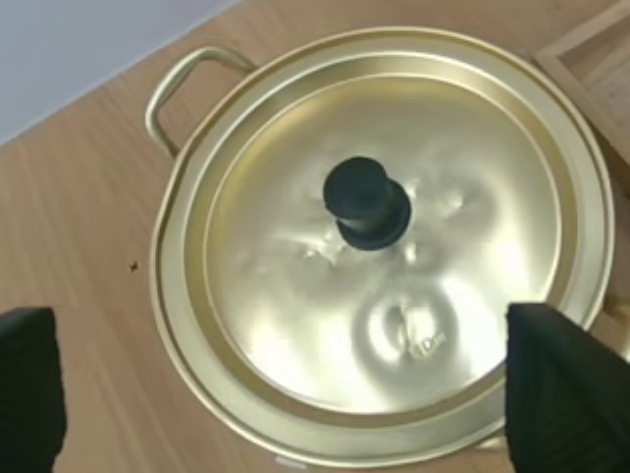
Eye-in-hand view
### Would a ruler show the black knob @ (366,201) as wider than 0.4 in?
yes

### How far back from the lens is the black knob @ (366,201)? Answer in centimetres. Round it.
about 26 cm

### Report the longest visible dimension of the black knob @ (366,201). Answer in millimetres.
about 34 mm

